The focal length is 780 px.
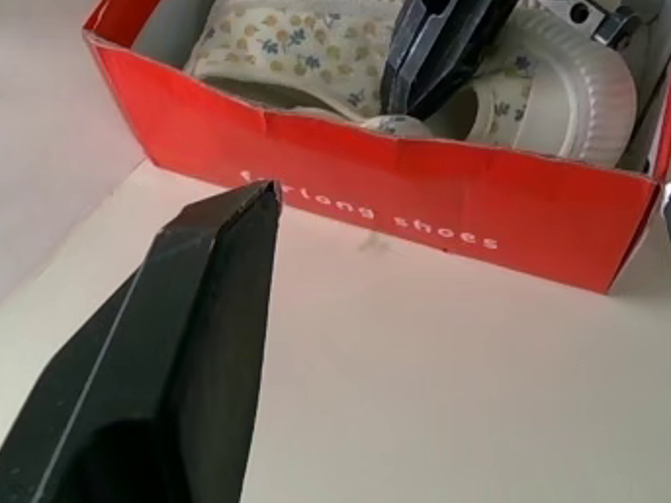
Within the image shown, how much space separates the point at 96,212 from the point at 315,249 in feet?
0.27

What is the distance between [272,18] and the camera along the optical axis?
9.84 inches

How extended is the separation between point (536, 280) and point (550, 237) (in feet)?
0.12

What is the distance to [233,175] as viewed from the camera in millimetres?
273

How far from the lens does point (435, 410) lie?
0.26 meters

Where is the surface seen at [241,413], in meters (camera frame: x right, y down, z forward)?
(-0.010, 0.017, 0.084)

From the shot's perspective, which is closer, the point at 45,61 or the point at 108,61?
the point at 108,61

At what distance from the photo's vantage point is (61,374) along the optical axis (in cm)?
6.9

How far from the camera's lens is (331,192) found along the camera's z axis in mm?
258

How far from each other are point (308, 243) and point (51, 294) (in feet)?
0.31

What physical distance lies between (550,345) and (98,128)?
0.19m

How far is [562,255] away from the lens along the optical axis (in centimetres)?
24.8

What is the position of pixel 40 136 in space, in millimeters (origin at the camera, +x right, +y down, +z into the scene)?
(-114, -45, 306)

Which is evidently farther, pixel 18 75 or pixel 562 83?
pixel 18 75

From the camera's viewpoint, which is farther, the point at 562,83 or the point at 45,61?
the point at 45,61

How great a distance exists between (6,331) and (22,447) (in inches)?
9.34

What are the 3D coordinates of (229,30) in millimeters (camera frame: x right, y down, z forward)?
(-35, -74, 254)

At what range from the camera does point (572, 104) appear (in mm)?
239

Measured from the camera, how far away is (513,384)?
25.9 centimetres

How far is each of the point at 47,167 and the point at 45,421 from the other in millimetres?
255

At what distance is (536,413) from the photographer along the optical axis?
0.835ft
